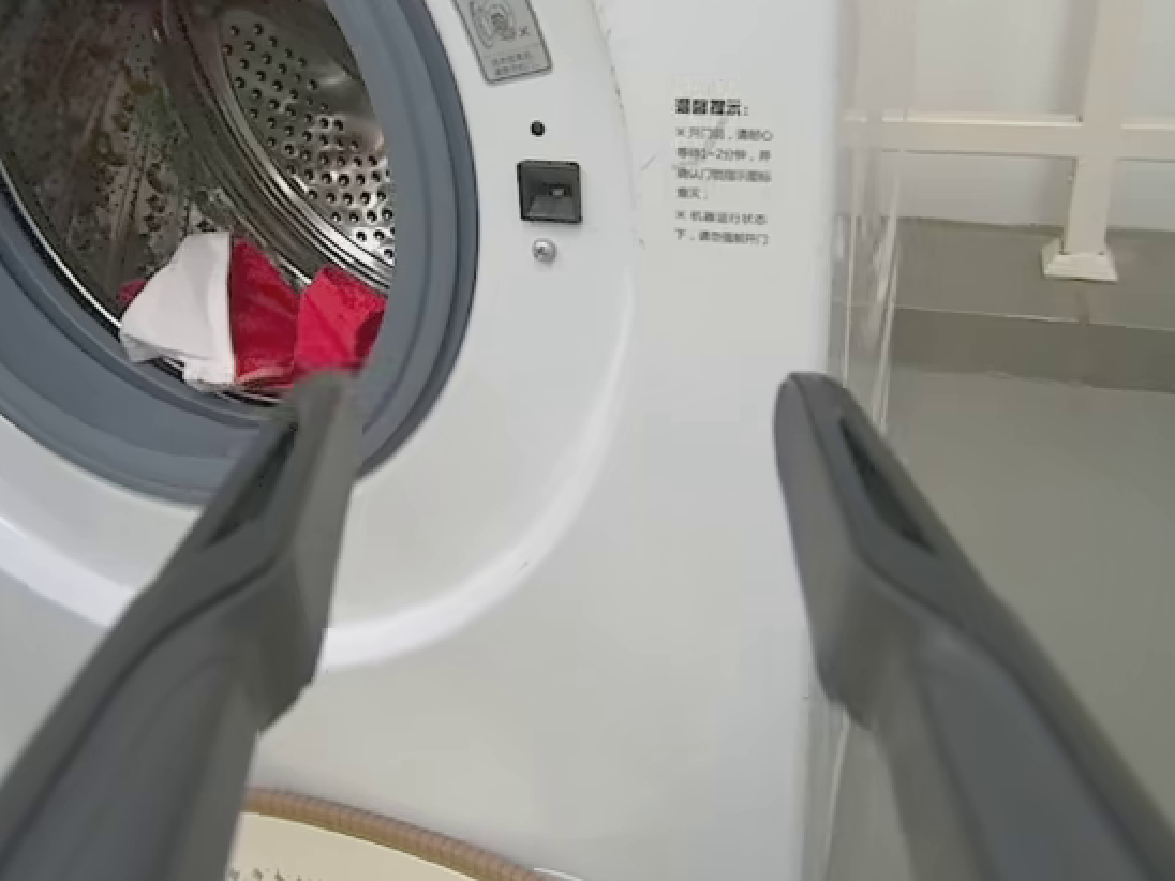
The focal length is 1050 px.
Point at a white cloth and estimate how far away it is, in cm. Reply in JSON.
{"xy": [176, 316], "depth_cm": 58.0}
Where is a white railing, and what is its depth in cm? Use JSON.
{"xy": [1101, 140], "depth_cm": 120.3}
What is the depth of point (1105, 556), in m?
0.906
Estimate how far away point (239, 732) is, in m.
0.077
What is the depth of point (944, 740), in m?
0.070
